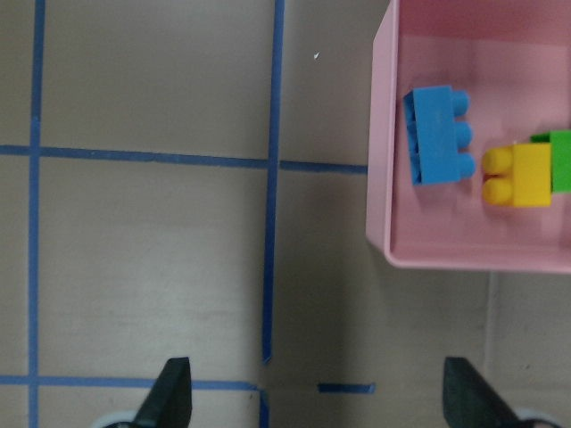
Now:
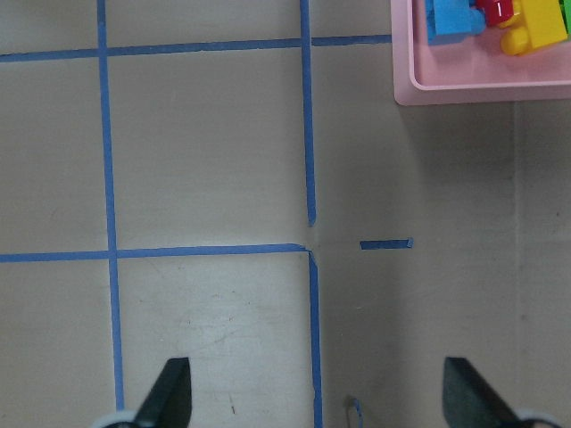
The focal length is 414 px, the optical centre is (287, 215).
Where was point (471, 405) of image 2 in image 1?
on the gripper
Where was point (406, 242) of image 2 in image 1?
[368, 387]
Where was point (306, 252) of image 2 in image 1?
[257, 392]
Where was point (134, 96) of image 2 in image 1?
[70, 205]
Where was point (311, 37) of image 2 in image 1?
[280, 159]
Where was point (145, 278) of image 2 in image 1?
[71, 410]
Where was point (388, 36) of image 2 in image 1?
[365, 168]
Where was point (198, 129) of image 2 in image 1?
[143, 249]
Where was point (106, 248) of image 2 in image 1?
[25, 373]
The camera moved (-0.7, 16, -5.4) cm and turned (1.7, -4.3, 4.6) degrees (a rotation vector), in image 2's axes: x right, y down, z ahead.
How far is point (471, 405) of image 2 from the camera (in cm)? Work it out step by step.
Match in image 1: it moves with the camera, so can't triangulate
Estimated depth: about 12.2 cm
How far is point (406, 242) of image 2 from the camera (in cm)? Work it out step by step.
Match in image 1: (368, 387)
Lens distortion: small
Corrected for the turn = (368, 387) rotated by (-1.7, 4.3, -4.6) degrees = (417, 396)
Parallax in y = 396 - 242 = 154 px
Pixels from centre = 396 - 215 = 181 px
Depth = (focal length * move down - pixels from centre * move ahead) / parallax = (414 * 16 - 181 * (-5.4)) / 154 = (6624 - (-977.4)) / 154 = 7601.4 / 154 = 49.4 cm
